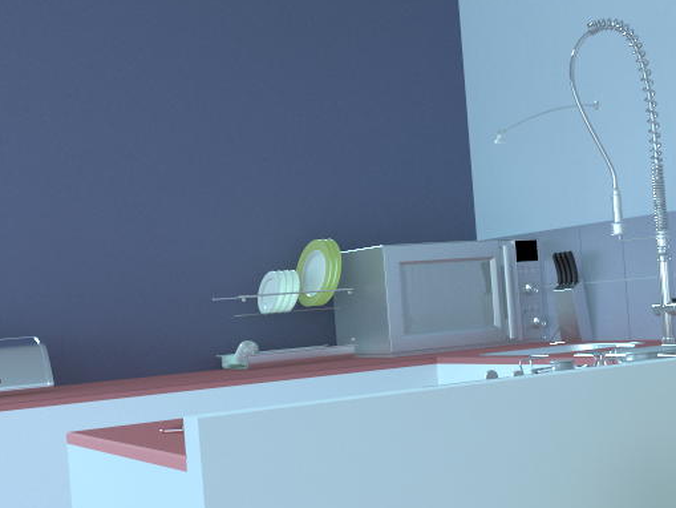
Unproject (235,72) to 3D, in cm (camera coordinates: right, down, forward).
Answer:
(-33, -59, 388)

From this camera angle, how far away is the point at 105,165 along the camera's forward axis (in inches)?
144

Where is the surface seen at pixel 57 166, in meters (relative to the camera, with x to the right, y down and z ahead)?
(-0.84, -0.26, 3.58)

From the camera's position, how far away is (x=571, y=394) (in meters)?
1.67

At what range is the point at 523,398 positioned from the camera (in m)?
1.63

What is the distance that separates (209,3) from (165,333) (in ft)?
3.53

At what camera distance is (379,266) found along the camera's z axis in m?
3.68

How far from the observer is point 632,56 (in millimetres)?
3536

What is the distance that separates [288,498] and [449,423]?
0.25m

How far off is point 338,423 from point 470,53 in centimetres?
297

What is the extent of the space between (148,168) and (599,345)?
150 centimetres

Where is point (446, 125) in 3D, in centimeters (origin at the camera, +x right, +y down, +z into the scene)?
(39, -46, 426)

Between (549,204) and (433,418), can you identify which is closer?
(433,418)

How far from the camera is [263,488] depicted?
1.43 meters

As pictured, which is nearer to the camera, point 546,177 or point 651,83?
point 651,83

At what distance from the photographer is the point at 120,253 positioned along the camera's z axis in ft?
12.0

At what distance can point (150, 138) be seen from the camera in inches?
147

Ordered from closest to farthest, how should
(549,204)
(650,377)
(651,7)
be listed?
(650,377) < (651,7) < (549,204)

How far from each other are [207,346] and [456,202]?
109 centimetres

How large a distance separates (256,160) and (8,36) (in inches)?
33.8

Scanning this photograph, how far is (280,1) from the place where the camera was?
398 cm

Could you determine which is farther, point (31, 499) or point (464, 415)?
point (31, 499)

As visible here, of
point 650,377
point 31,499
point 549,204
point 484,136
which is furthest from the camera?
point 484,136
